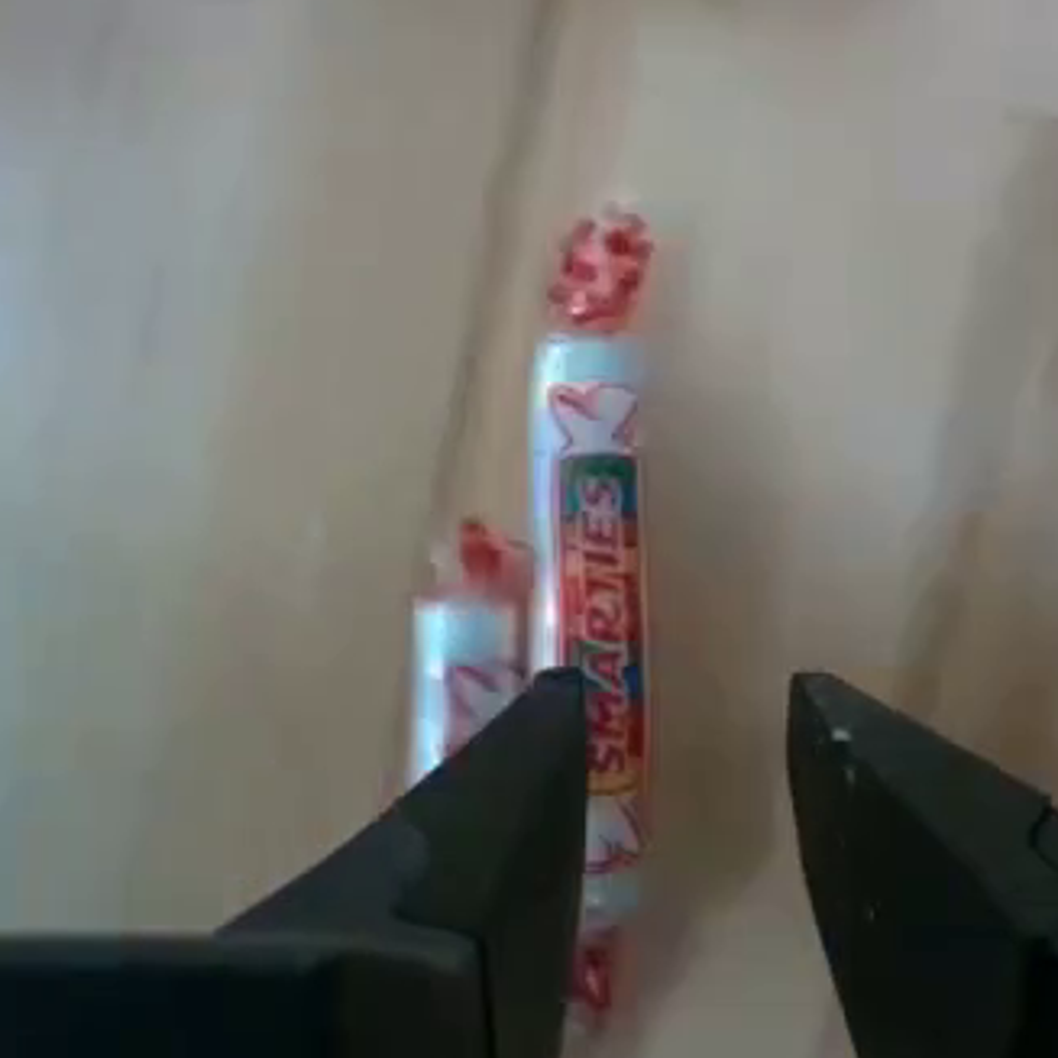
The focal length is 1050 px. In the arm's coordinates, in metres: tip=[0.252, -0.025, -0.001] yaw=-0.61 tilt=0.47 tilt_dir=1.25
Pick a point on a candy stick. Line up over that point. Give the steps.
Candy stick: pixel (593, 642)
Going straight down, the gripper lands at: (696, 710)
Error right in the picture ≈ -0.012 m
Error up in the picture ≈ 0.008 m
Picture right, in the arm's axes = (cos(yaw), sin(yaw)) = (cos(-0.61), sin(-0.61)) = (0.820, -0.573)
Picture up, in the arm's axes = (-sin(yaw), cos(yaw)) = (0.573, 0.820)
Move = error right × picture right + error up × picture up = -0.012 × (0.820, -0.573) + 0.008 × (0.573, 0.820) = (-0.005, 0.013) m
New position = tip + move = (0.252, -0.025) + (-0.005, 0.013) = (0.247, -0.012) m
Distance to move = √((-0.005)² + 0.013²) = 0.014 m
Lined up before the move (within 0.02 m)? 0.014 < 0.02, so yes
